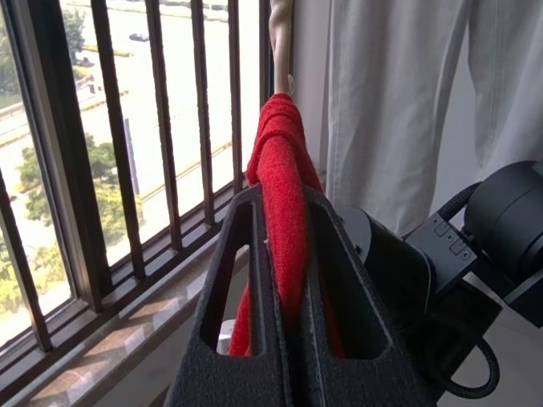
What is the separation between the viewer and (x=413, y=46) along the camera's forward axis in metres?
0.821

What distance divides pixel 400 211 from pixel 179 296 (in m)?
0.568

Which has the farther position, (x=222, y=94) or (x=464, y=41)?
(x=222, y=94)

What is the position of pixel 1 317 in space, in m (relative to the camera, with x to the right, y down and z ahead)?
(-0.489, 0.206, 0.900)

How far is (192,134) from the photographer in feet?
4.039

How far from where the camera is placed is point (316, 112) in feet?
5.368

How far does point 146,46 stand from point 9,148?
1.137 feet

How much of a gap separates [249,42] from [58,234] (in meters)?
0.677

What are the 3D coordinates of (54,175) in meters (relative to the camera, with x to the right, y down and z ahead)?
(-0.391, -0.052, 0.915)

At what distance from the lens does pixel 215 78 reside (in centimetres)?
125.0

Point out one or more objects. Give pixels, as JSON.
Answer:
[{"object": "red cloth", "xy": [283, 192]}]

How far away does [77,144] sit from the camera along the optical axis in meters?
0.909

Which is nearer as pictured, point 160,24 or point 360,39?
point 360,39

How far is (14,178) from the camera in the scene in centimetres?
87.5

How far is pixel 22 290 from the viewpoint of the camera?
34.44 inches

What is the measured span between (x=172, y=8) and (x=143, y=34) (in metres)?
0.094

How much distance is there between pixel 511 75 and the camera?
798 millimetres

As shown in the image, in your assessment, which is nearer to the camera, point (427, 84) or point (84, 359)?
point (427, 84)
